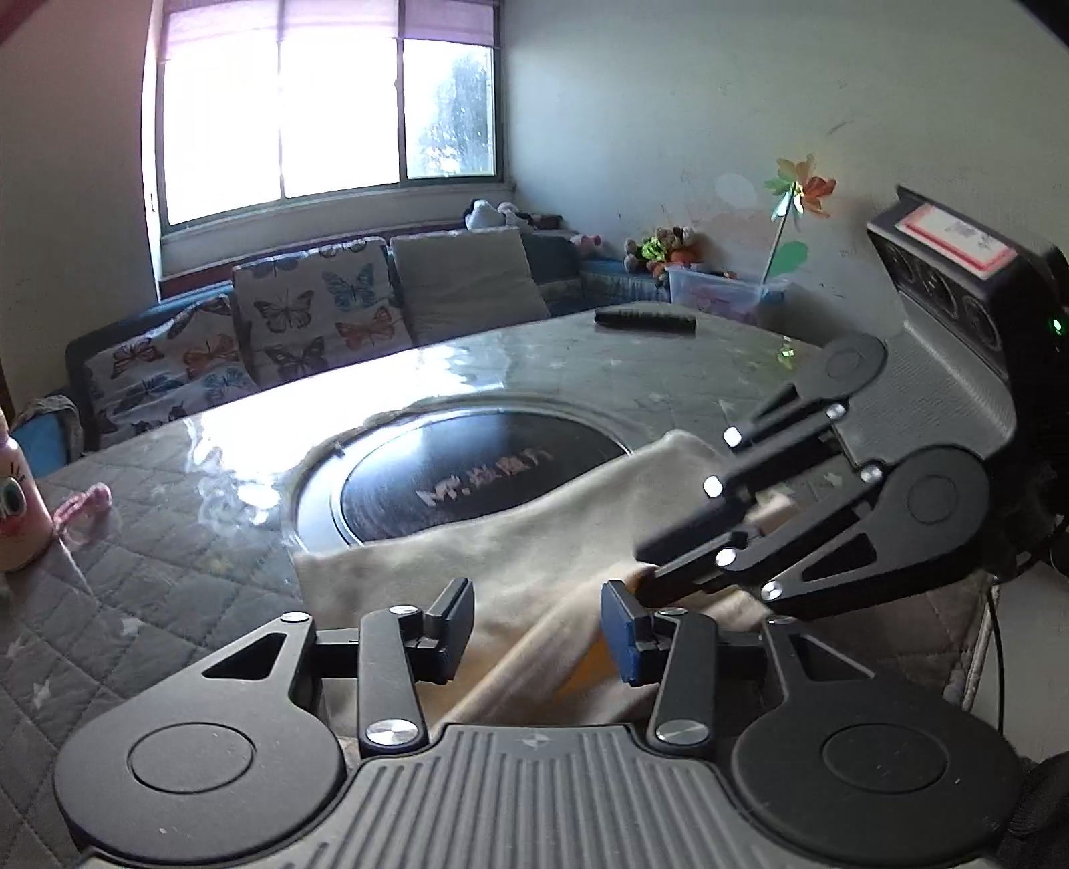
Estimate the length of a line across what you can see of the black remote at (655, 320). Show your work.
True size ~ 16.2 cm
Endpoints: (594, 316), (696, 324)
Apparent size = sqrt((696 - 594)**2 + (324 - 316)**2) = 102 px
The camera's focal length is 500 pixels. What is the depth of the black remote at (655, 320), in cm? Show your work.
Distance = focal length * true size / apparent size = 500 * 16.2 / 102 = 79.4 cm
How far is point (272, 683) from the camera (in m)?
0.066
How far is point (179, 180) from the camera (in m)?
1.702
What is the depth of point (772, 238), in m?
1.626
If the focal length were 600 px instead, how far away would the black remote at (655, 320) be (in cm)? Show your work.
Distance = focal length * true size / apparent size = 600 * 16.2 / 102 = 95.3 cm
